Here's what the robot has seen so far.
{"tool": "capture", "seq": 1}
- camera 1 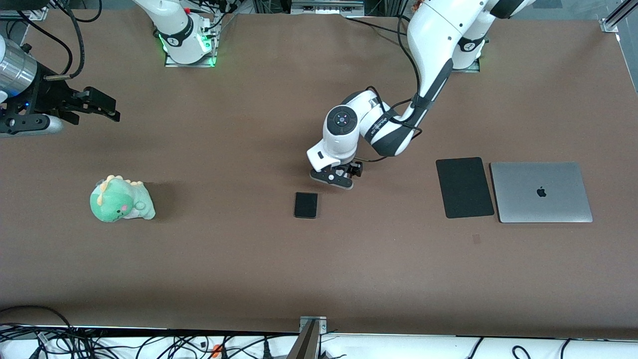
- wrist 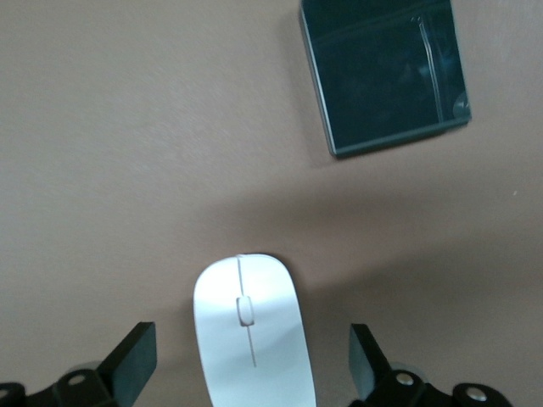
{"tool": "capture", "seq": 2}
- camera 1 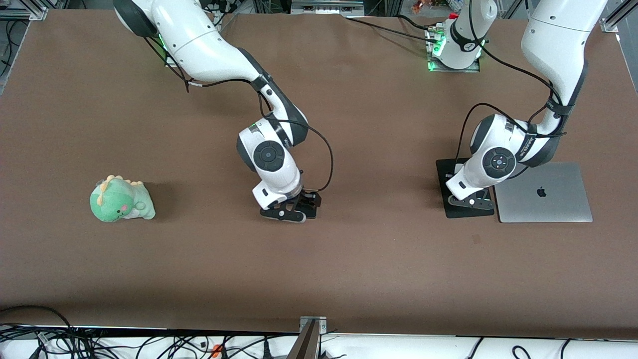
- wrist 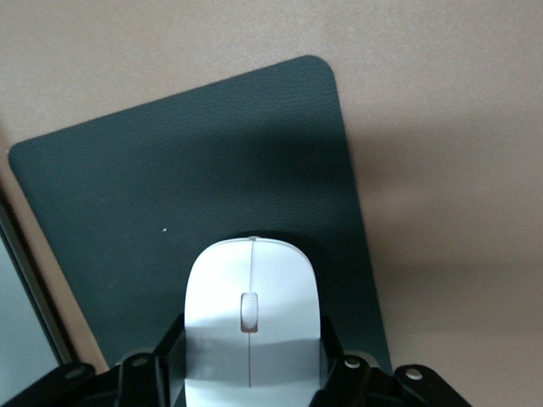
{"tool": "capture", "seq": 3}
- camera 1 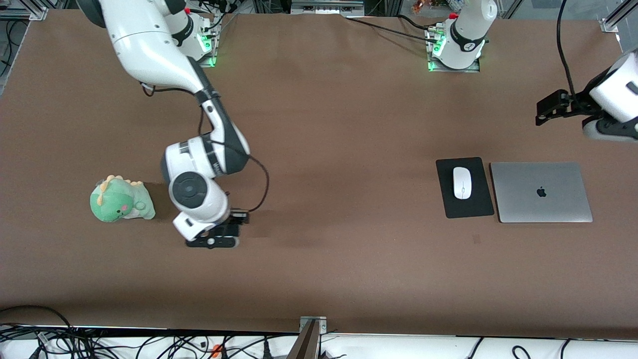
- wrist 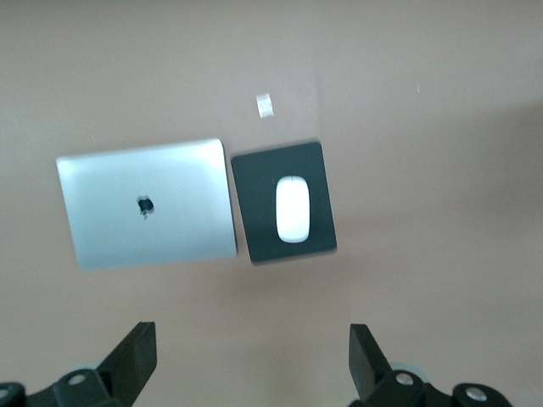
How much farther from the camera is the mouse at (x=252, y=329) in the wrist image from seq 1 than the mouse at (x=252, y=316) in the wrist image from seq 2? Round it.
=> 4 cm.
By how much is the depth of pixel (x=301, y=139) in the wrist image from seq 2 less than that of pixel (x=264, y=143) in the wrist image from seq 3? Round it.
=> 44 cm.
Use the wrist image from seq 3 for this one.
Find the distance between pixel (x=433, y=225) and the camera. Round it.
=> 60 cm.
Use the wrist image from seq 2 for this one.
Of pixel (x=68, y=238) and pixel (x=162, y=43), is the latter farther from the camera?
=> No.
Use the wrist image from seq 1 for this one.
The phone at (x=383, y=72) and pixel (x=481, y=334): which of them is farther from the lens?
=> Pixel (x=481, y=334).
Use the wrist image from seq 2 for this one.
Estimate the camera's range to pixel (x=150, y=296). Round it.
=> 17 cm.
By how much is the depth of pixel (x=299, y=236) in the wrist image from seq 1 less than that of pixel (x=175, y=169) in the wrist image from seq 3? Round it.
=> 39 cm.
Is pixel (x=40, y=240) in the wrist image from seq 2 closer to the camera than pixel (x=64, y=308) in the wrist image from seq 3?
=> Yes.
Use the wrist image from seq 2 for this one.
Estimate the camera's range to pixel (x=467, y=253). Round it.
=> 14 cm.
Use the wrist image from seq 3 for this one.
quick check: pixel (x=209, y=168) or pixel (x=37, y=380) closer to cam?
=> Pixel (x=209, y=168).
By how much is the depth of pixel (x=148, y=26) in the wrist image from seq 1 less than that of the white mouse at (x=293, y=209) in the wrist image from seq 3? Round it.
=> 41 cm.
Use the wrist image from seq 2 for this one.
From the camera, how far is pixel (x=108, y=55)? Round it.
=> 14 cm.
